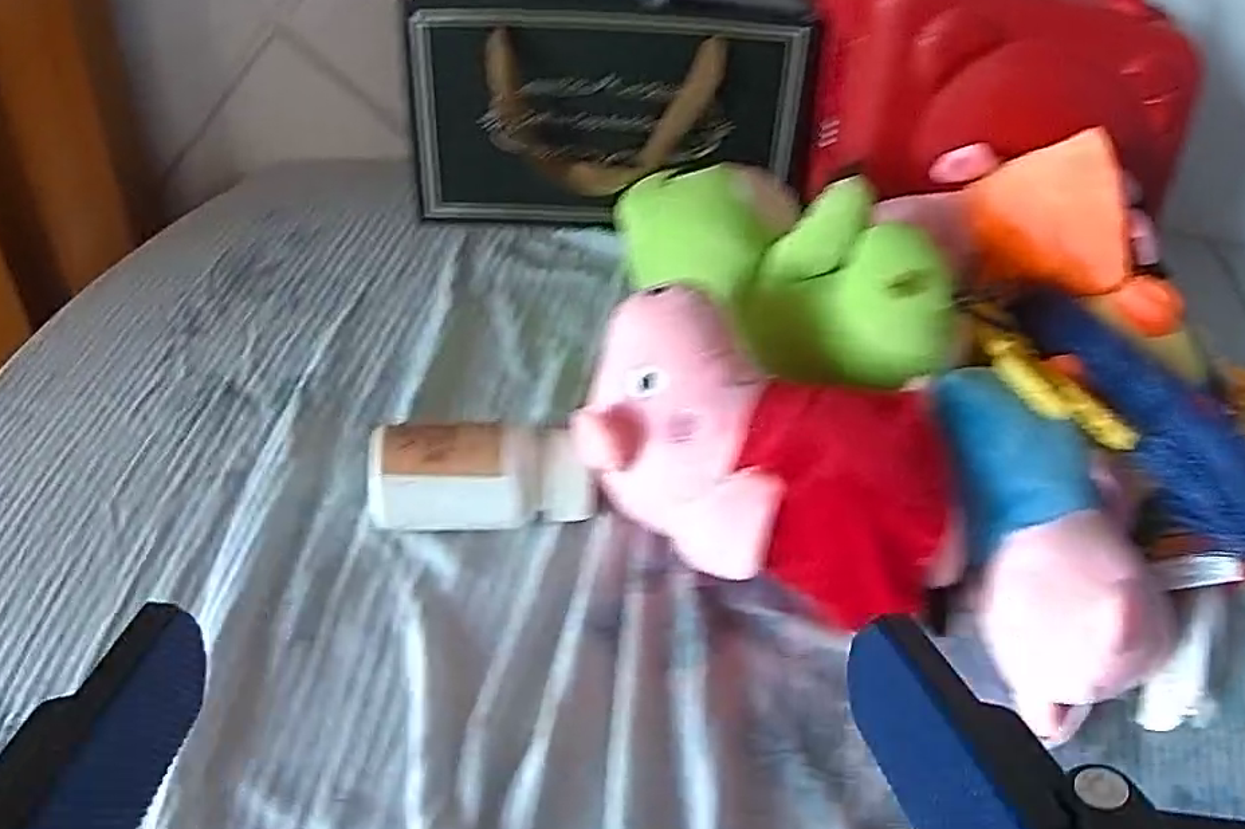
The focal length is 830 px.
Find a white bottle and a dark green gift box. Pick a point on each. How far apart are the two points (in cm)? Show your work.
White bottle: at (470, 476), depth ~ 36.1 cm
Dark green gift box: at (604, 121), depth ~ 53.1 cm
Difference in the image plane ~ 22.9 cm
Depth difference = 53.1 - 36.1 = 17.0 cm
Total distance = sqrt(difference in the image plane**2 + depth difference**2) = sqrt(22.9**2 + 17.0**2) = 28.5 cm
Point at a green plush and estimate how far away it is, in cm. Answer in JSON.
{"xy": [805, 282], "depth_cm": 39.0}
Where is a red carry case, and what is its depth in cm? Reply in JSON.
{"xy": [993, 67], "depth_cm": 41.9}
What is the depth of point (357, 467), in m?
0.42
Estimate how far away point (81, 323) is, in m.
0.52
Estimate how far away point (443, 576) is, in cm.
36.6
